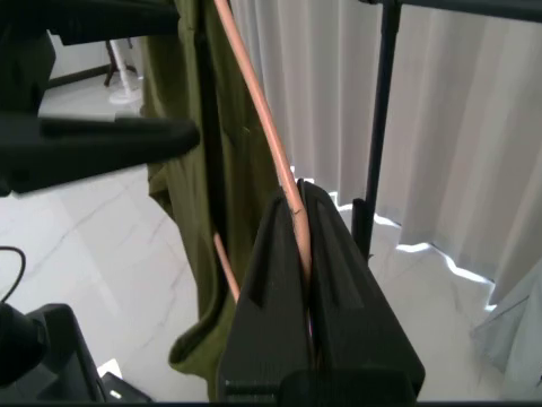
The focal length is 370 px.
[request] Could you estimate how far the spot at pixel (461,261) is from the camera?
[reply] 145 cm
[request] Farther one, the spot at pixel (492,267) or the spot at pixel (283,114)?
[reply] The spot at pixel (283,114)
[request] Now determine: the spot at pixel (451,185) or the spot at pixel (93,201), which is farther from the camera?
[reply] The spot at pixel (93,201)
[request] 240 cm — is the spot at pixel (150,360) closer than that to the camera? (Y/N)
[reply] Y
[request] What's the camera depth reading for the spot at pixel (475,169)?
[reply] 126 cm
[request] what is distance between the spot at pixel (283,114) and the spot at pixel (475,169)
[reply] 98 cm
